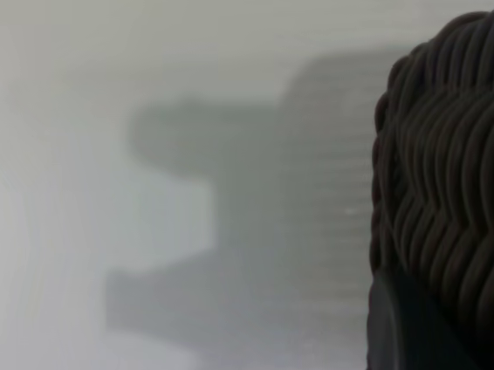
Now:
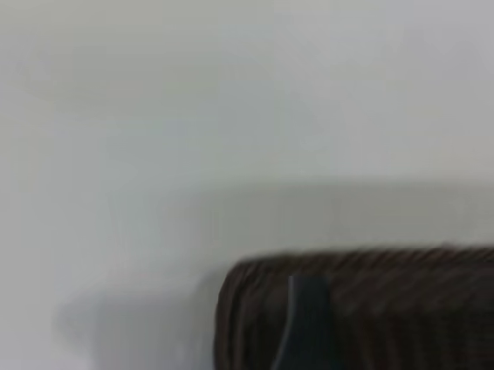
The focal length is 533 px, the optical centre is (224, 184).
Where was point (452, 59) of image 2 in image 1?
out of view
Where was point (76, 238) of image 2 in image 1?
[89, 25]
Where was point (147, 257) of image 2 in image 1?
[220, 48]
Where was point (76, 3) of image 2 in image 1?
out of view
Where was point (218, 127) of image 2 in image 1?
out of view
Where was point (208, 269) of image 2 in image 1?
[330, 57]
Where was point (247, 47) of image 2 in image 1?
out of view
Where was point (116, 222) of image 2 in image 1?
out of view
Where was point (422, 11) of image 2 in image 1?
out of view
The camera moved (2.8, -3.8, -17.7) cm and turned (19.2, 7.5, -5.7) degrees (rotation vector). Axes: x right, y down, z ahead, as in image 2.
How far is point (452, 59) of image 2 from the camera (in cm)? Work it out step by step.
In image 1: out of view, so can't triangulate
Estimated depth: about 49.5 cm
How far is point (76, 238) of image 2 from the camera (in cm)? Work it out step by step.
In image 1: (89, 25)
Lens distortion: small
Without the rotation = (89, 25) rotated by (-19.2, -7.5, 5.7) degrees = (27, 190)
Disparity in x = 27 - 76 = -49 px
Pixels from centre = 27 - 224 = -197 px
Depth = (focal length * move right - pixels from centre * move ahead) / disparity = (533 * 2.8 - (-197) * (-17.7)) / (-49) = (1492.4 - 3486.9) / (-49) = -1994.5 / (-49) = 40.7 cm
